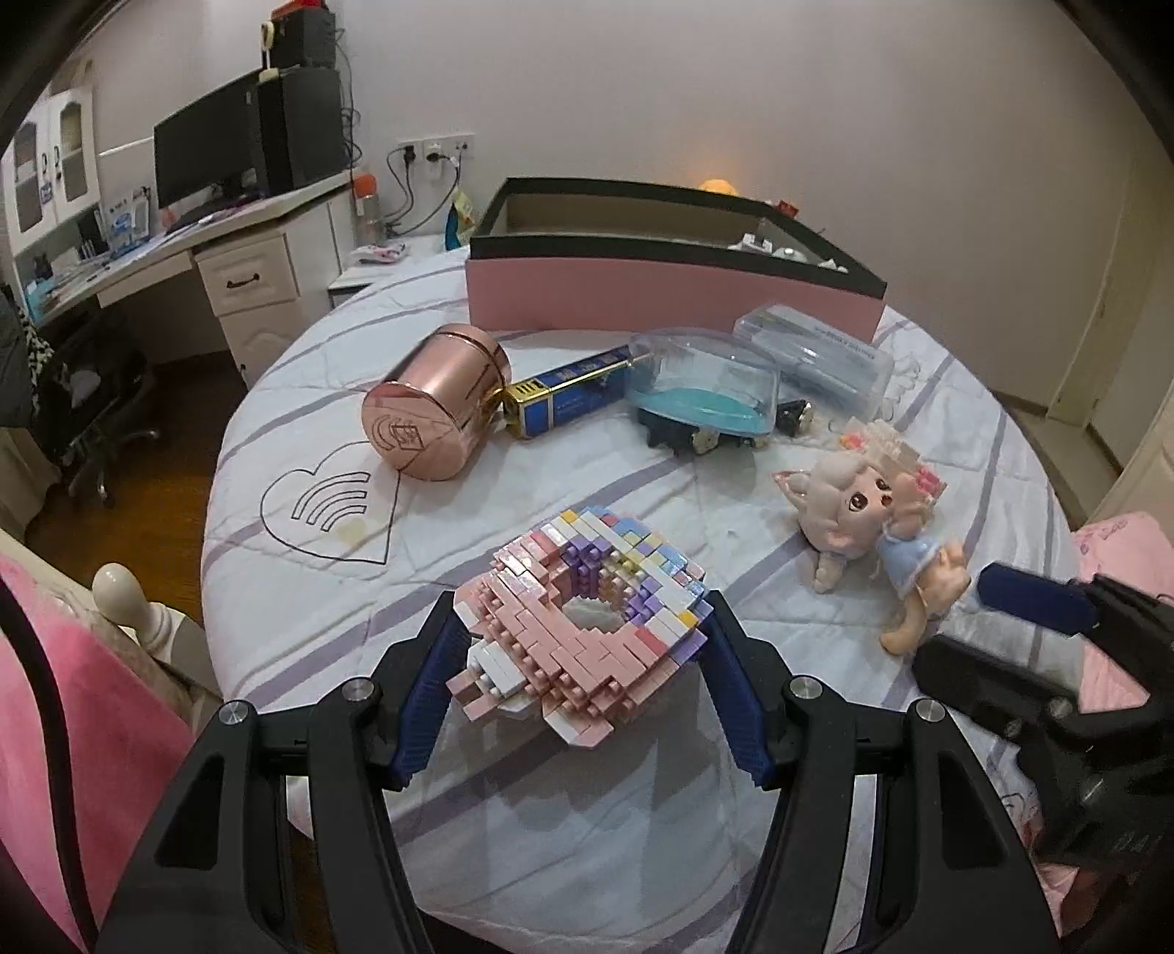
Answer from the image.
(1) compared to the pink brick model seen at x=532, y=664, is the rose-gold canister seen at x=430, y=412 closer to or farther from the camera?
Solution: farther
(2) in the photo, does the rose-gold canister seen at x=430, y=412 have to go down or up to get to the pink brick model seen at x=532, y=664?
Solution: down
